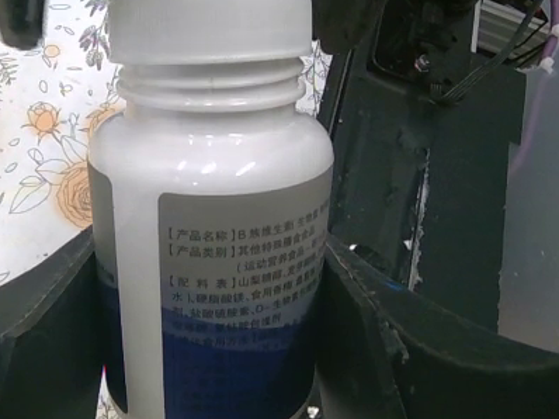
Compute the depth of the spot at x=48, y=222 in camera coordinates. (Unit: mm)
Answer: approximately 279 mm
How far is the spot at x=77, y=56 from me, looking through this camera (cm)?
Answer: approximately 31.9 cm
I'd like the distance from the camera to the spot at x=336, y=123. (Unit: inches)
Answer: approximately 14.0 in
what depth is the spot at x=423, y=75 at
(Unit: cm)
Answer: approximately 38.2 cm
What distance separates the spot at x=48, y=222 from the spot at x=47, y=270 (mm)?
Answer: approximately 192 mm
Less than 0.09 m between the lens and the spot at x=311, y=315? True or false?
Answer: false
